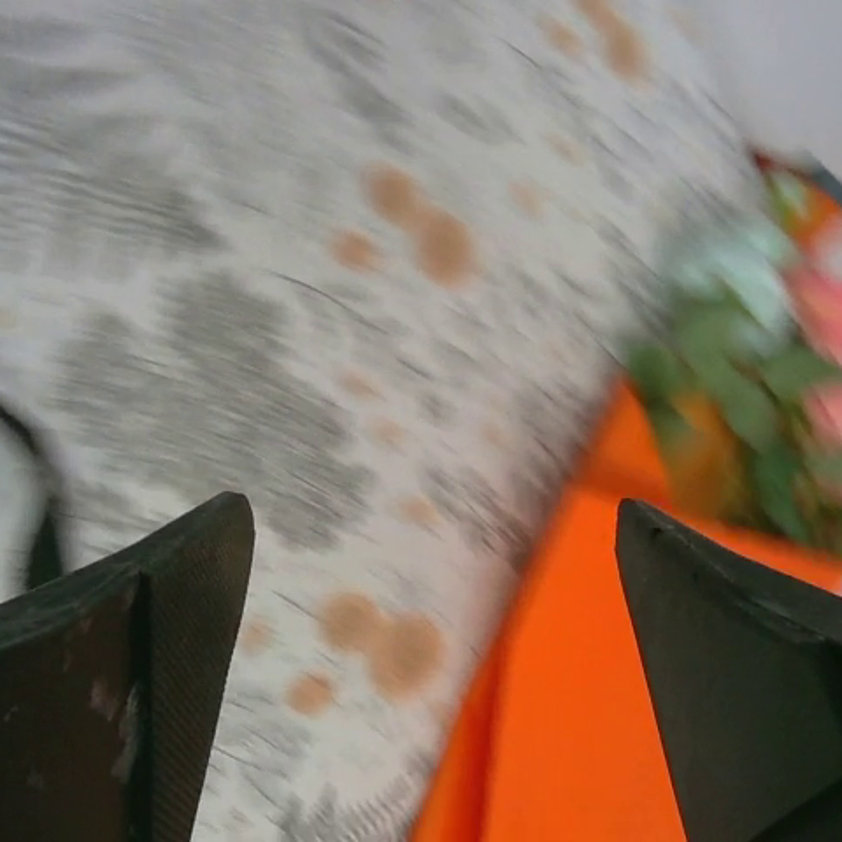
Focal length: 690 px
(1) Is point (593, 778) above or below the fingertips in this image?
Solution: Below
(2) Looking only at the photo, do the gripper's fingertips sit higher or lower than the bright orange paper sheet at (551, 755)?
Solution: Higher
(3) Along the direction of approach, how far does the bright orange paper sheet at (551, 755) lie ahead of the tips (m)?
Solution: 0.021 metres
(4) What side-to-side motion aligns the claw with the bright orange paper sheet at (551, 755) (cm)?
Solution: Right 6.7 centimetres
